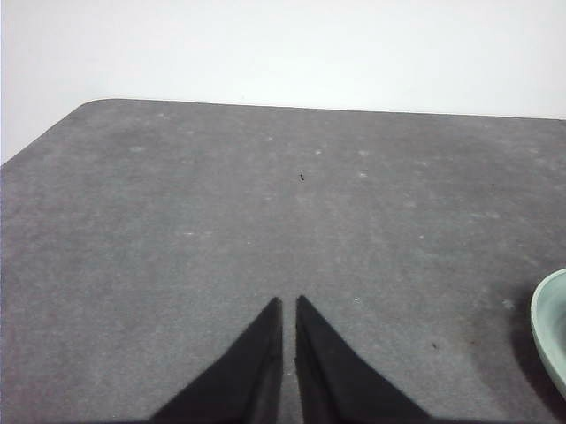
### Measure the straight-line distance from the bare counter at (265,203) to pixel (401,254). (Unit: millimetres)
149 mm

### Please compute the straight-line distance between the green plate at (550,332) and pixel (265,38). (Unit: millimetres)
573 mm

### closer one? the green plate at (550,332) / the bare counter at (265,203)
the green plate

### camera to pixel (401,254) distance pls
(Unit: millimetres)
363 mm

